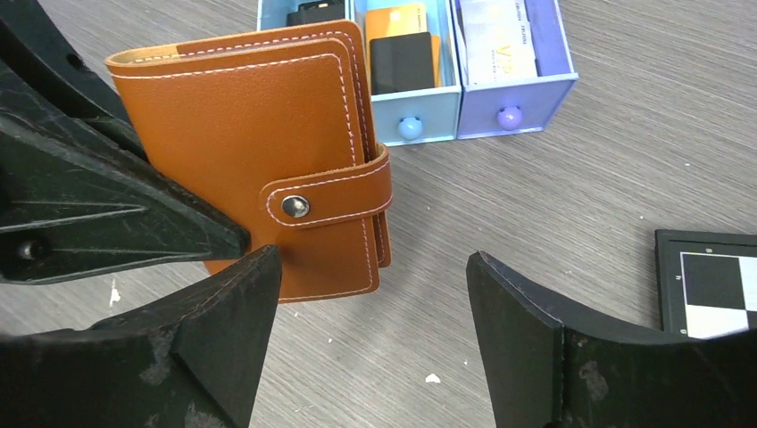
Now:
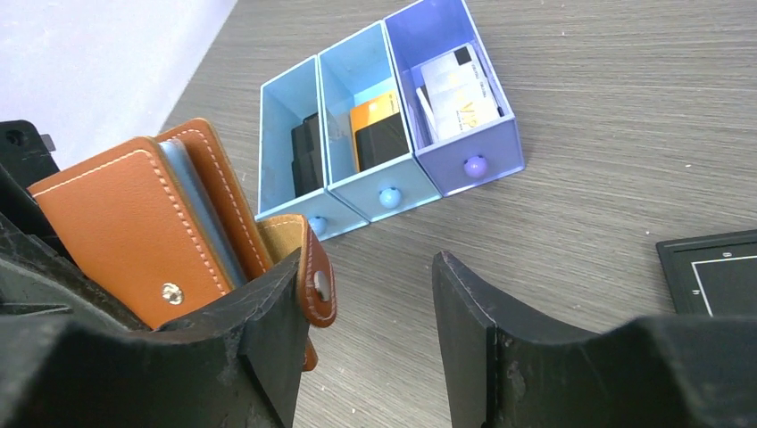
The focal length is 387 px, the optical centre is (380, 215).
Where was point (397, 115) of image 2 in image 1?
[425, 35]
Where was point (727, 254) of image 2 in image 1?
[708, 250]
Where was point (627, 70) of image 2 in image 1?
[656, 58]
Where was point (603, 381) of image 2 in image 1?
on the gripper
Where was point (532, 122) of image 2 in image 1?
hidden
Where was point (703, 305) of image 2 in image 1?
[681, 289]
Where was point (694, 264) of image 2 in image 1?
[682, 254]
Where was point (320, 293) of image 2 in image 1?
moved
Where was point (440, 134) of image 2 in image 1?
[469, 70]
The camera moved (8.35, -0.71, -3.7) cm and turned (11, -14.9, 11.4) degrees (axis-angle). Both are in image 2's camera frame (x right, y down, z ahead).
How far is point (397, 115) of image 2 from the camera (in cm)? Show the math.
Match in image 1: (425, 35)
Lens distortion: small
Without the rotation = (425, 35) rotated by (-11, 14.9, -11.4) degrees = (495, 97)
Disparity in x = 495 - 397 = 98 px
Pixels from centre = 495 - 380 = 115 px
Depth = (focal length · move right - pixels from centre · move ahead) / disparity = (387 · 8.35 - 115 · (-3.7)) / 98 = (3231.45 - (-425.5)) / 98 = 3656.95 / 98 = 37.3 cm
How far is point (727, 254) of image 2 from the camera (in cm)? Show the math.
Match in image 1: (708, 250)
Lens distortion: small
Without the rotation = (708, 250) rotated by (-11, 14.9, -11.4) degrees = (958, 249)
Disparity in x = 958 - 727 = 231 px
Pixels from centre = 958 - 380 = 578 px
Depth = (focal length · move right - pixels from centre · move ahead) / disparity = (387 · 8.35 - 578 · (-3.7)) / 231 = (3231.45 - (-2138.6)) / 231 = 5370.05 / 231 = 23.2 cm
